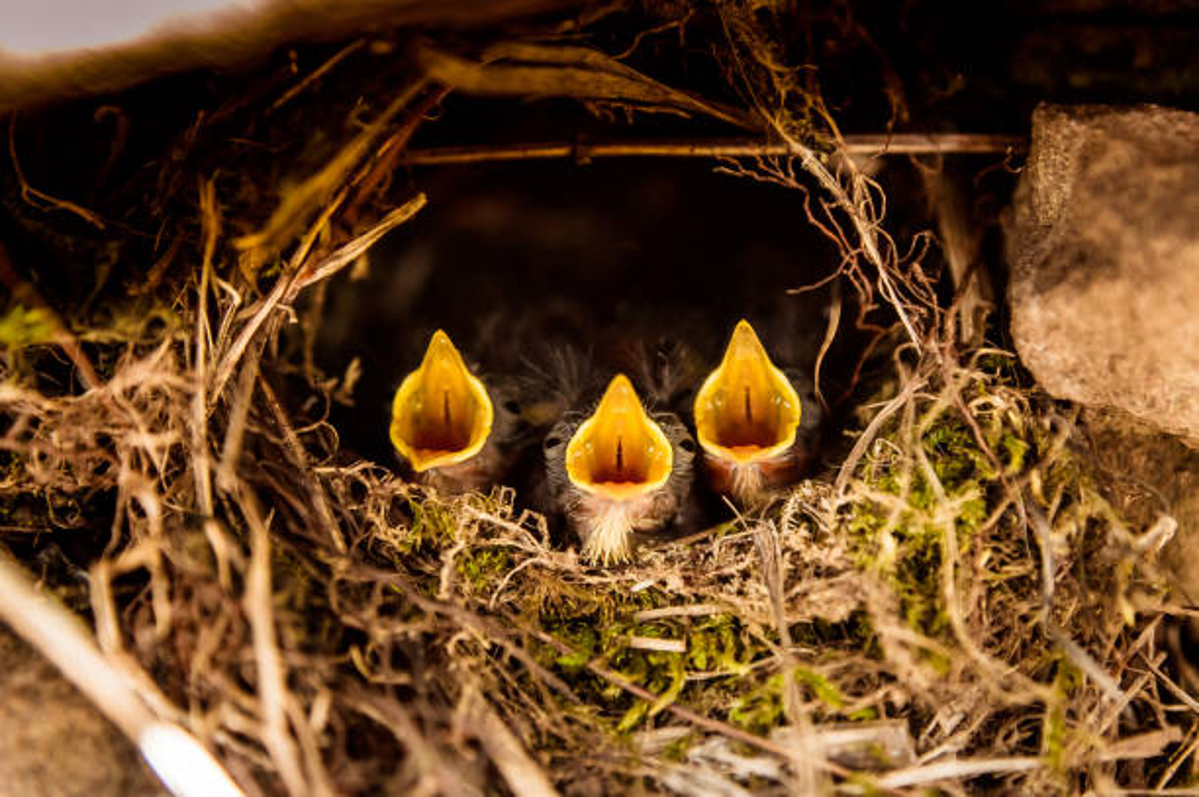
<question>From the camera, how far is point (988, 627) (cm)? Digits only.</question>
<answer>13.7</answer>
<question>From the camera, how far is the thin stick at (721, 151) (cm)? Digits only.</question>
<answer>15.7</answer>
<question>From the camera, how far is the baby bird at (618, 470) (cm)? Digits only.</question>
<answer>16.5</answer>
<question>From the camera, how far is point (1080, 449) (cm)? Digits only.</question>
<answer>14.3</answer>
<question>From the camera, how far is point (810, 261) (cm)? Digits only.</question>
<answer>18.5</answer>
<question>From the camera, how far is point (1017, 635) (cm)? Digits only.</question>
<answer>13.7</answer>
